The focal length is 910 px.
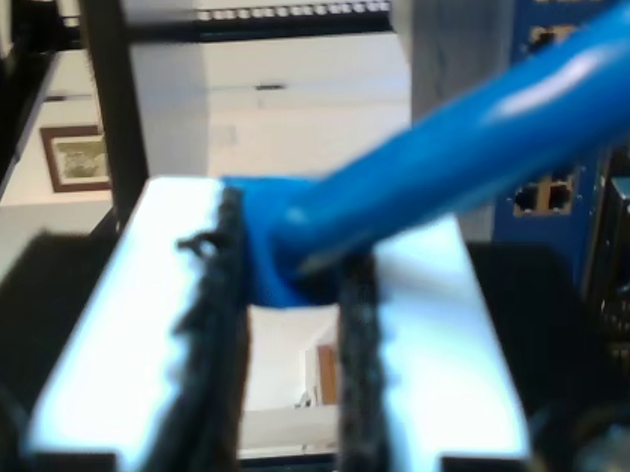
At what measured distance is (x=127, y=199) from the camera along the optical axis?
38.2cm

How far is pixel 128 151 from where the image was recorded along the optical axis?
373mm

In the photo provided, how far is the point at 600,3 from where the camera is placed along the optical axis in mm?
357

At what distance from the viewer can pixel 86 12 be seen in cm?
34.3

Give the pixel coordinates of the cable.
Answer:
[536,114]

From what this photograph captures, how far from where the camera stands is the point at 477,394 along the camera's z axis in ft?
0.236
